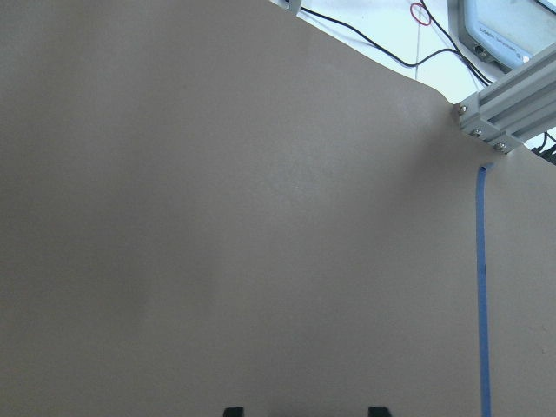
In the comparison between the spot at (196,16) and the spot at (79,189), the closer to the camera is the spot at (79,189).
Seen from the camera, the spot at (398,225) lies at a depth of 31.9 centimeters.
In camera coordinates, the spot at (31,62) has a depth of 23.5 centimeters.
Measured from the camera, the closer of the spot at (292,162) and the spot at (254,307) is the spot at (254,307).
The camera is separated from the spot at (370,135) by 33.8 centimeters.
